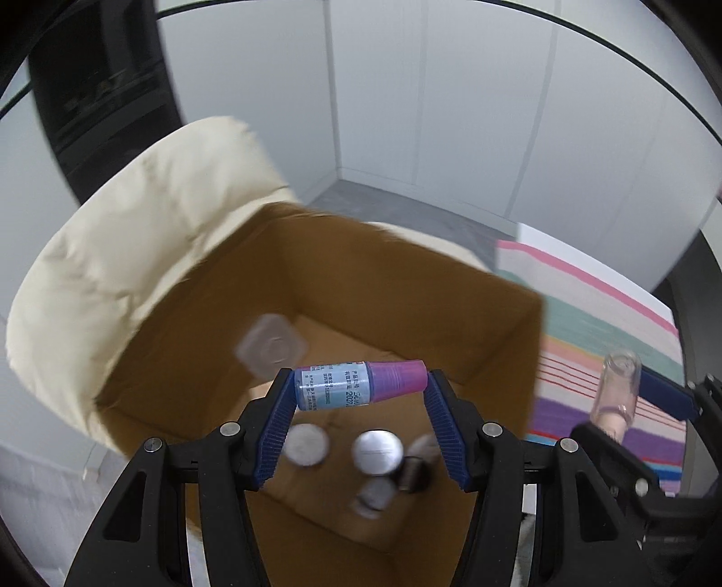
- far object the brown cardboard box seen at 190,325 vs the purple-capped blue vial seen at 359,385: The brown cardboard box
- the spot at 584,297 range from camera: 41.2 cm
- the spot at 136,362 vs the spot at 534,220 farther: The spot at 534,220
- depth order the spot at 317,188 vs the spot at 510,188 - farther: The spot at 317,188
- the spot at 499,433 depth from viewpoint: 7.2 cm
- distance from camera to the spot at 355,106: 105.2 cm
